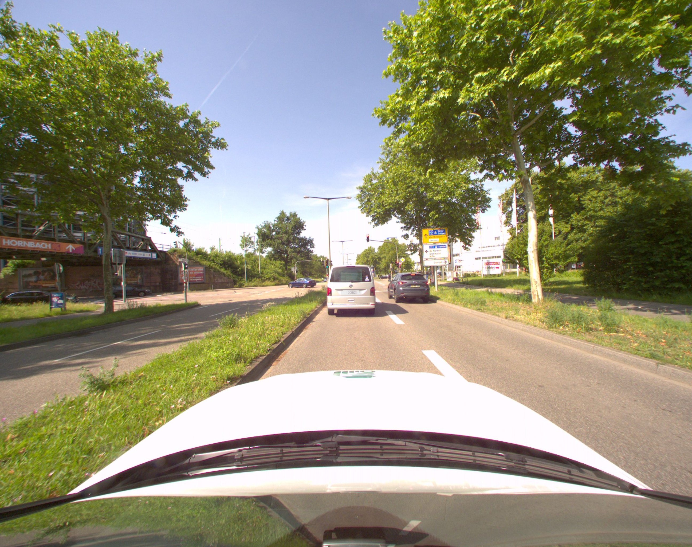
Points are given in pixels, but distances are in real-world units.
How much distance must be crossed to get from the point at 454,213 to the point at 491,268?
68.8ft

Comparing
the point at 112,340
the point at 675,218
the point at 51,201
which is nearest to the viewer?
the point at 112,340

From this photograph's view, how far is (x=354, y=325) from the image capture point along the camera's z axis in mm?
7817

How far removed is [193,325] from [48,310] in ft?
46.5

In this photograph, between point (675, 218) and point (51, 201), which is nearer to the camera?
point (675, 218)

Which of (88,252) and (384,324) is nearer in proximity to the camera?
(384,324)

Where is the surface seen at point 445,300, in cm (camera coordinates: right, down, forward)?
(489, 143, 1329)

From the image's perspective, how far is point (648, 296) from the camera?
11168 mm

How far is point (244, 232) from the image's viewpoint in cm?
4845

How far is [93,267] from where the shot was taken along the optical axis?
36.7 m

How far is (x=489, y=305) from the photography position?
35.2ft

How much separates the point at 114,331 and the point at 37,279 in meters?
40.4

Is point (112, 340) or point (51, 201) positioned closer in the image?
point (112, 340)

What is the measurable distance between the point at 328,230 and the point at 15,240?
28.4 m

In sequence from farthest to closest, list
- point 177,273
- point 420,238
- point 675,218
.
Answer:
point 177,273 > point 420,238 > point 675,218

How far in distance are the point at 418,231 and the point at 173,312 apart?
19631 mm

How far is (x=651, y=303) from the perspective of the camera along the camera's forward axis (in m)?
10.1

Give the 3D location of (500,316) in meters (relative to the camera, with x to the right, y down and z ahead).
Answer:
(4.73, 1.39, 8.17)

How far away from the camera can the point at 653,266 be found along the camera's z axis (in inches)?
450

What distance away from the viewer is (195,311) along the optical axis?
14.8m

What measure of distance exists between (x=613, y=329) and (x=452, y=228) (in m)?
18.9

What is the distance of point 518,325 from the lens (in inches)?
280

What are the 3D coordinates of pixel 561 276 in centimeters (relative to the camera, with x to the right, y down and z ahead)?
(2246, 49, 2758)
